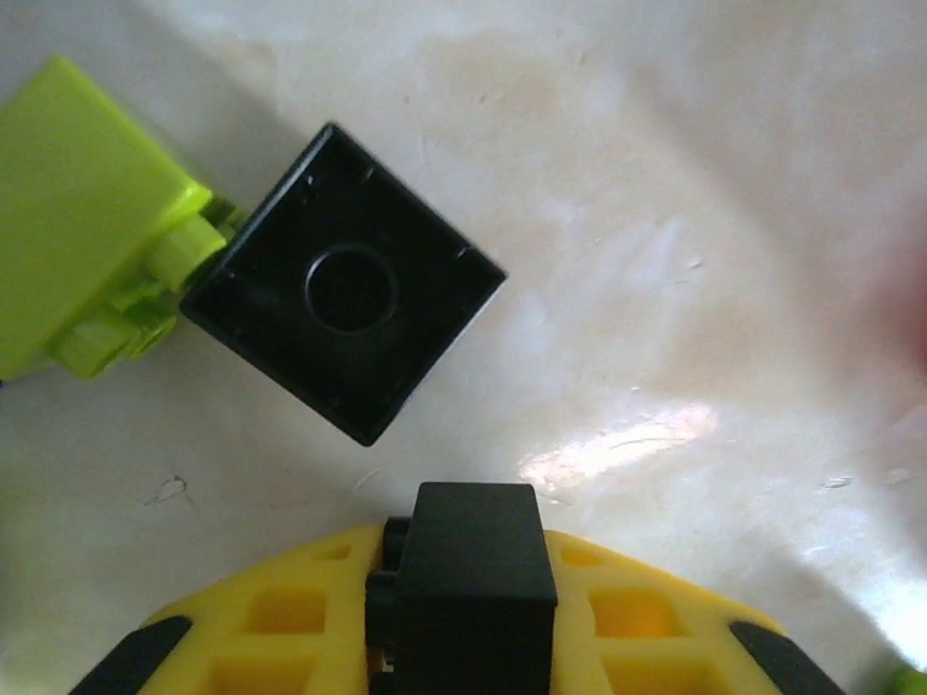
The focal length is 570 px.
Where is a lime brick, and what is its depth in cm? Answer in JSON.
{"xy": [87, 217], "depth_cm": 6.2}
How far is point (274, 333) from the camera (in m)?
0.077
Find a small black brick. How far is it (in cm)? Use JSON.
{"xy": [464, 574], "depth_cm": 6.9}
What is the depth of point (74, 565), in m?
0.098
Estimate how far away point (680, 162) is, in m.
0.107
